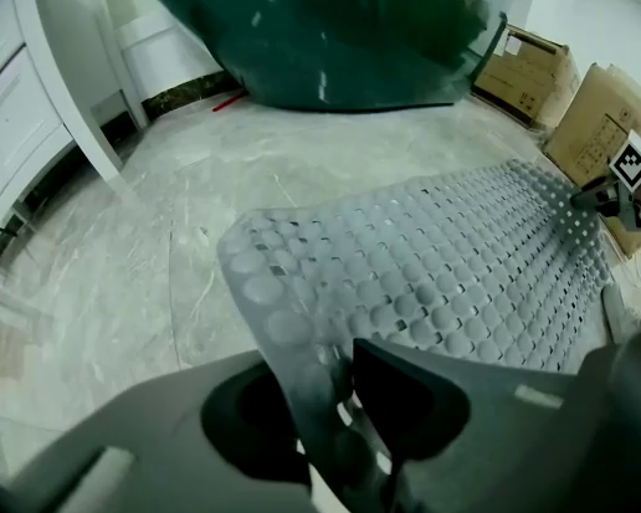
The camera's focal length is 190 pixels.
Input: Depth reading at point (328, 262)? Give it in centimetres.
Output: 15.8
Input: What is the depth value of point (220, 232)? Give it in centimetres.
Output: 21.2
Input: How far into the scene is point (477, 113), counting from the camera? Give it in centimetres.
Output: 50.5
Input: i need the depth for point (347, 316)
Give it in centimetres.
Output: 14.4
